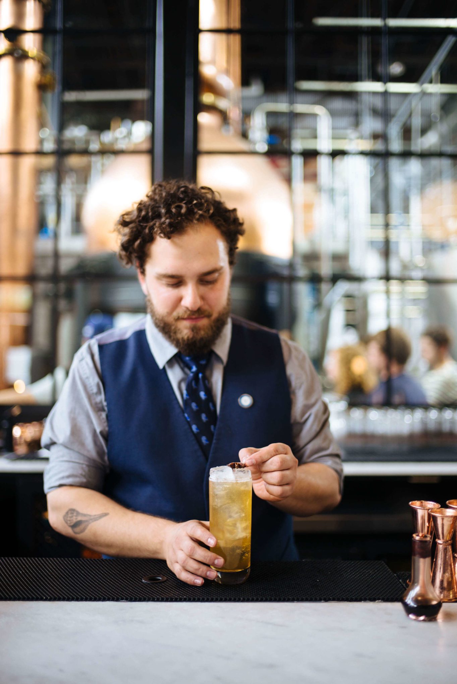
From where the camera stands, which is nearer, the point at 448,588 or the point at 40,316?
the point at 448,588

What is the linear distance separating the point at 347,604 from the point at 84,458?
2.25 feet

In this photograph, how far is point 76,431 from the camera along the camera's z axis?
1344mm

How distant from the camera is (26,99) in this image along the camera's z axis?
120 inches

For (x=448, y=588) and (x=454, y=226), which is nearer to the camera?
(x=448, y=588)

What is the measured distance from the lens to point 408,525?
2.42 meters

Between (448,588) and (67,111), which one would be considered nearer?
(448,588)

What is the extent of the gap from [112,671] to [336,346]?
8.19m

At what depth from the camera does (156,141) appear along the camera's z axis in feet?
8.73

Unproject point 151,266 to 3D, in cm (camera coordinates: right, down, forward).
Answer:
(-18, -18, 137)

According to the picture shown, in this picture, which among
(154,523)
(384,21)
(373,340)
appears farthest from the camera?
(373,340)

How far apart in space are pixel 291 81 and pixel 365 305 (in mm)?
6571

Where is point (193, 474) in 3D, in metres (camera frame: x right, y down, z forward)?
(-0.08, 0.30, 1.34)

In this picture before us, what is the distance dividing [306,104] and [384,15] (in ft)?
18.8

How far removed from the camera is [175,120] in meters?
2.58

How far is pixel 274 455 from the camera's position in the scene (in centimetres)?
104

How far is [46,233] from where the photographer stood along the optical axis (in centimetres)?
761

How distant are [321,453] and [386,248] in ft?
6.39

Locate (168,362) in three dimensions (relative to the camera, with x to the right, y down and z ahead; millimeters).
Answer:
(-147, 50, 1424)

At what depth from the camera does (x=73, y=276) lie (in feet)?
10.0

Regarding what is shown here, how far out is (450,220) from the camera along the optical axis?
638 centimetres

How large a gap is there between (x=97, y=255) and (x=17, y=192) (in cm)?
116

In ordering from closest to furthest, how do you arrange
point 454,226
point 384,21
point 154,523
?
point 154,523, point 384,21, point 454,226
